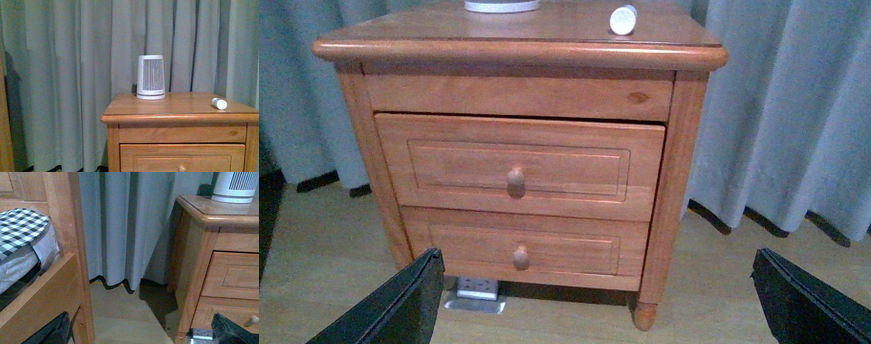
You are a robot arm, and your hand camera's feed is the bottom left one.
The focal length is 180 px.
### Where is the checked mattress cover located at (7, 230) left-right relative to the gripper fingers, and how far? Use m.
About 0.217 m left.

### The checked mattress cover located at (7, 230) — how far ahead of the fingertips along the approach axis? Use m.
Approx. 0.244 m.

